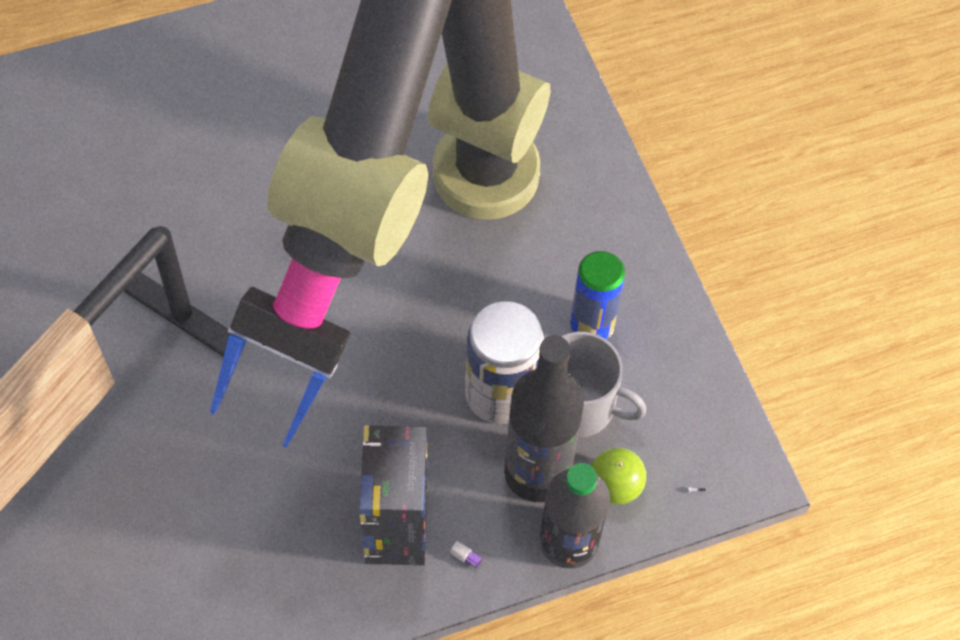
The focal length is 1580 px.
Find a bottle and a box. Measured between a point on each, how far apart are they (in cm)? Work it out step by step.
Bottle: pixel (574, 516), depth ≈ 162.4 cm
Box: pixel (394, 494), depth ≈ 160.4 cm
Difference in the image plane ≈ 18.6 cm
Depth difference = 162.4 − 160.4 = 2.0 cm
Straight-line distance = √(difference in the image plane² + depth difference²) = √(18.6² + 2.0²) = 18.7 cm
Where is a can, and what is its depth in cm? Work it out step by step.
Pixel: (597, 294)
Edges: (575, 289), (619, 298)
Apparent size = √((619 − 575)² + (298 − 289)²) = 45 px
Actual size ≈ 5.1 cm
Depth = focal length × actual size ÷ apparent size = 1580 × 5.1 ÷ 45 = 179.1 cm
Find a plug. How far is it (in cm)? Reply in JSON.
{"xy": [465, 554], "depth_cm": 173.1}
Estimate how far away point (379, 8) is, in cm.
137.2
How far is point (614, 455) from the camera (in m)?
1.746
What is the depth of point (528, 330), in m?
1.709
